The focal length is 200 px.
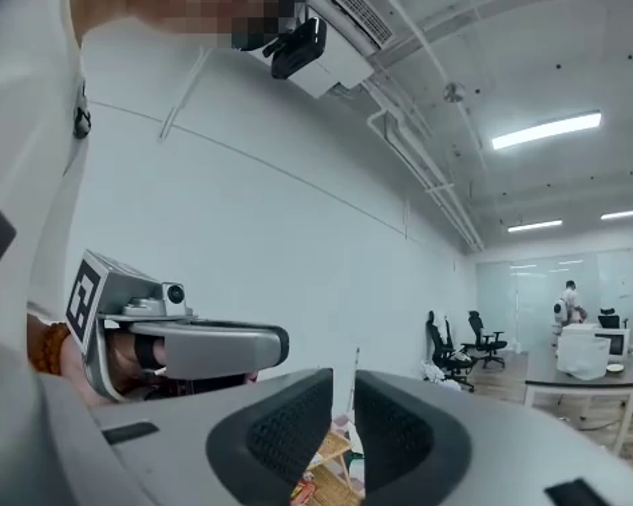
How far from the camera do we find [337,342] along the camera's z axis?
4.911 ft

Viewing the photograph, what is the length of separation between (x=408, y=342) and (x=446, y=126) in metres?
2.808

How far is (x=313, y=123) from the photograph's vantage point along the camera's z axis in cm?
165.9

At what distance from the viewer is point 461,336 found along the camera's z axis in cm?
323.6

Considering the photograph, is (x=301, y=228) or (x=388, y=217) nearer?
(x=301, y=228)

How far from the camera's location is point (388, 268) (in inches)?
79.57

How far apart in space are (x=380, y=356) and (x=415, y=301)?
0.904 m

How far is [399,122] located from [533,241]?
4072 mm

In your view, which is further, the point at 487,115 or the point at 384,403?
the point at 487,115

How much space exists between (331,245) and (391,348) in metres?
1.296

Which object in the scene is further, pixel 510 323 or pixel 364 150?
pixel 510 323

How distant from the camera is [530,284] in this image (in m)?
2.689

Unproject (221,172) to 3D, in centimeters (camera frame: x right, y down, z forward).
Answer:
(-58.6, -49.3, 116.7)

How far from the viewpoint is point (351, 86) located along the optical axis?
4.318ft

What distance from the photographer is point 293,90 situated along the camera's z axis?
5.122 ft

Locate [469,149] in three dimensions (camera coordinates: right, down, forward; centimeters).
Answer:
(213.4, -155.3, 224.5)

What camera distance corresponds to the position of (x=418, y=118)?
1863 mm

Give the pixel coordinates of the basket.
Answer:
(321, 494)
